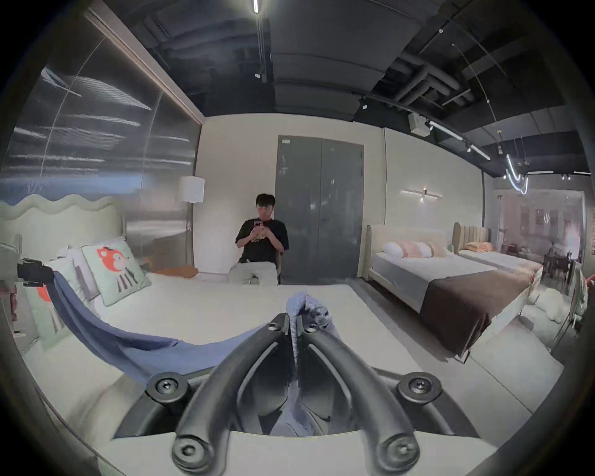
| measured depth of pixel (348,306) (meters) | 0.95 |
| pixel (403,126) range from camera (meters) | 2.67 |
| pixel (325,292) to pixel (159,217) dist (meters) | 2.11 |
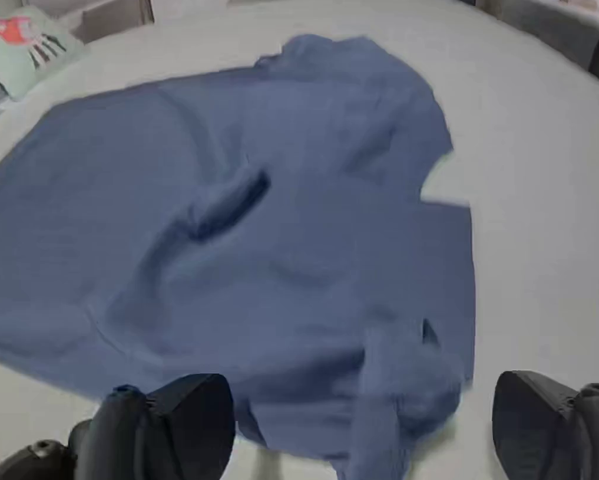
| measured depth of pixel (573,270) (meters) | 0.16 |
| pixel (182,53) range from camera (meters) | 0.62 |
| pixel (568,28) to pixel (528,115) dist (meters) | 1.87 |
